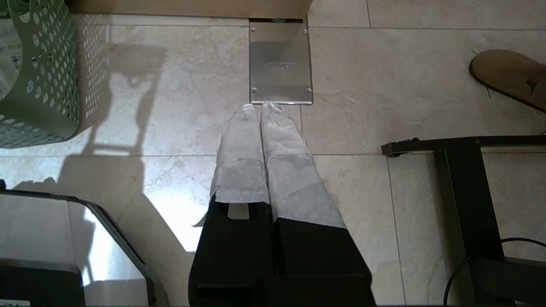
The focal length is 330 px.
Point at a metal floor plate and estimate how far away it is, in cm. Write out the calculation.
Location: (281, 62)
Opposite edges: (249, 62), (310, 62)
Span in the image = 310 − 249 = 61 px
Real span ≈ 14.6 cm
Depth = focal length × real span ÷ span in the image = 330 × 14.6 ÷ 61 = 79.0 cm
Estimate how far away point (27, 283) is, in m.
0.42
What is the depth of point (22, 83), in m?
0.49
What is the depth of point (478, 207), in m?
0.63
